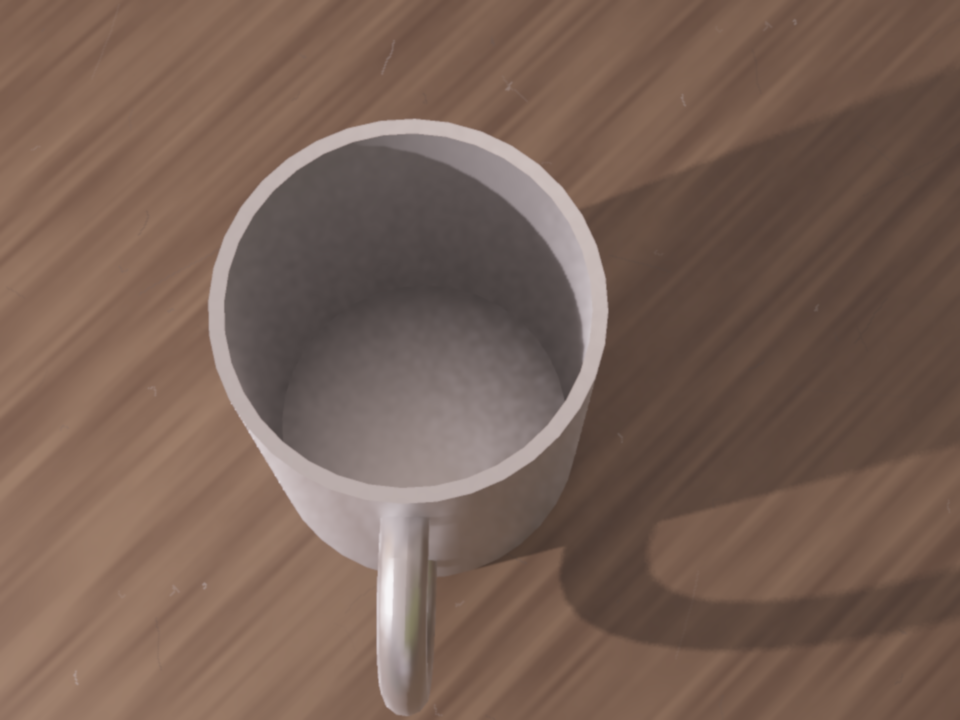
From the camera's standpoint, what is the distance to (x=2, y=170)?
46.9 cm

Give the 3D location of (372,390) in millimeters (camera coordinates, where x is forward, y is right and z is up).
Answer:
(450, -27, -8)

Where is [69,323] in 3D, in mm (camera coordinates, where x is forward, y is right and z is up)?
(458, -106, 9)

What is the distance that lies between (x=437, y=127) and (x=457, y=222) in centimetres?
5.2

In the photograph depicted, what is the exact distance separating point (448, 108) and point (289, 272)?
3.77 inches

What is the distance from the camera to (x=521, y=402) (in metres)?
0.449

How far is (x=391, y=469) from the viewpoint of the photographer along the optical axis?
445 millimetres

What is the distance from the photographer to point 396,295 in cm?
45.6

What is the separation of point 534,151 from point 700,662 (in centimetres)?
13.9

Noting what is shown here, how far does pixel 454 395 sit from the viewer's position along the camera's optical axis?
0.450m

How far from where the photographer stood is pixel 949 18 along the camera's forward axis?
480mm

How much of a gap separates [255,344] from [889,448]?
0.166 metres

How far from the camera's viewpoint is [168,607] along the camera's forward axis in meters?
0.441

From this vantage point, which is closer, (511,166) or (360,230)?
(511,166)

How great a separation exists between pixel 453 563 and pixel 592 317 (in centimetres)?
10.1

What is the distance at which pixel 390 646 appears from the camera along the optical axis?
0.349 m

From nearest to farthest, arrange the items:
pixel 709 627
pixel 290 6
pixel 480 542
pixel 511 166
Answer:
pixel 511 166 < pixel 480 542 < pixel 709 627 < pixel 290 6

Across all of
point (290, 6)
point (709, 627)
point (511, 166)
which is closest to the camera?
point (511, 166)

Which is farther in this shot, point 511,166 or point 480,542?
point 480,542

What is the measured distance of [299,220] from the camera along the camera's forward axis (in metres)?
0.377

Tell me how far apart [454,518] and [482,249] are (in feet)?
0.267

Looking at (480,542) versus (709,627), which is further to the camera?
(709,627)

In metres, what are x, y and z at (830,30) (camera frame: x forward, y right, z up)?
(0.479, 0.094, 0.089)
